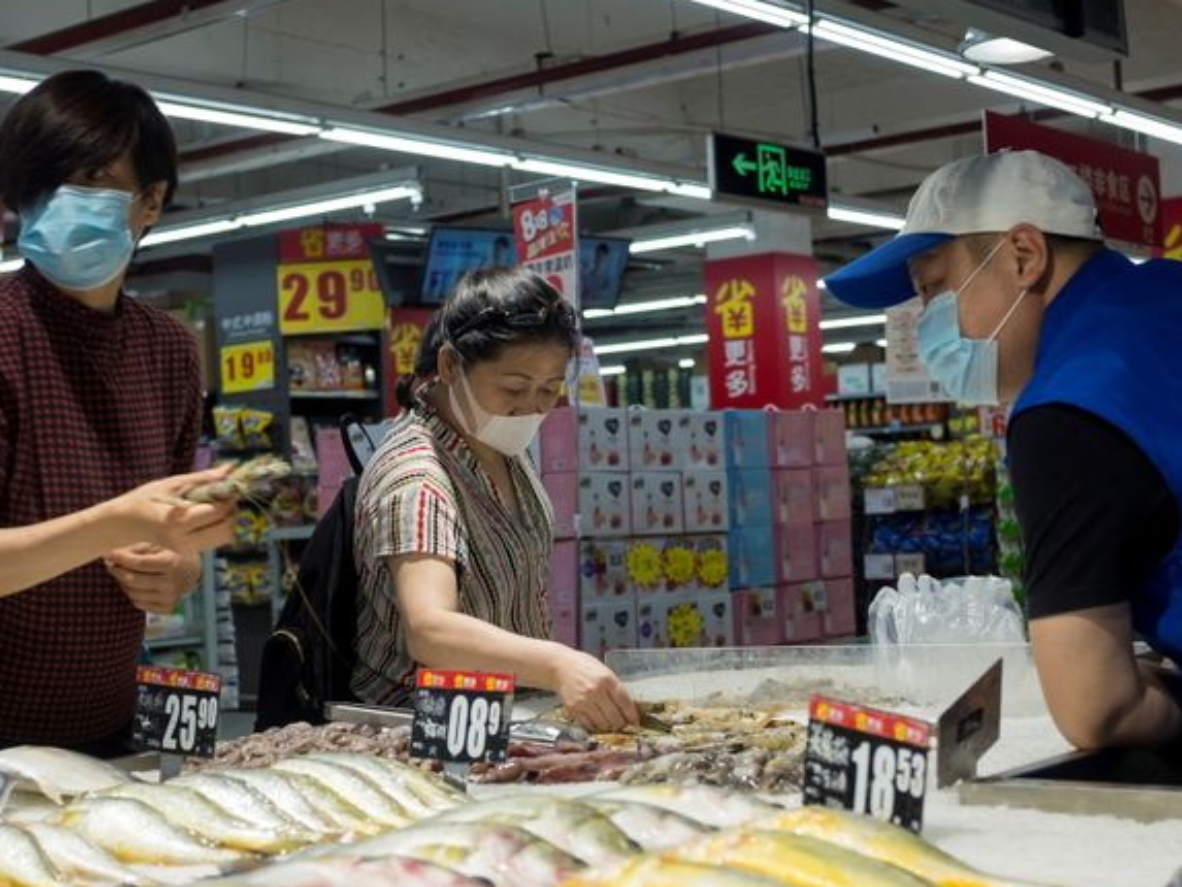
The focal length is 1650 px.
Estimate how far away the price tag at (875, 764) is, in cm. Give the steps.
Endpoints: (803, 751), (929, 780)
True size ≈ 13.8 cm
Apparent size = √((929 − 803)² + (780 − 751)²) = 129 px
Distance = focal length × true size ÷ apparent size = 1650 × 13.8 ÷ 129 = 176.5 cm
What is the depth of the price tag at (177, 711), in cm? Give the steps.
Endpoints: (177, 669), (177, 755)
True size ≈ 12.5 cm
Apparent size = 755 − 669 = 86 px
Distance = focal length × true size ÷ apparent size = 1650 × 12.5 ÷ 86 = 239.8 cm
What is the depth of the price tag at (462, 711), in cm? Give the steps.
Endpoints: (412, 717), (510, 717)
True size ≈ 13.5 cm
Apparent size = 510 − 412 = 98 px
Distance = focal length × true size ÷ apparent size = 1650 × 13.5 ÷ 98 = 227.3 cm
